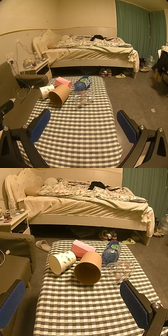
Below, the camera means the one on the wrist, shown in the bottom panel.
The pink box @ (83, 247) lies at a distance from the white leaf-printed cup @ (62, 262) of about 121 mm.
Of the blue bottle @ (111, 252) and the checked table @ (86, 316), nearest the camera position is the checked table.
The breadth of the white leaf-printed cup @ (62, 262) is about 62 mm.
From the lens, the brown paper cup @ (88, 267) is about 387 mm away.
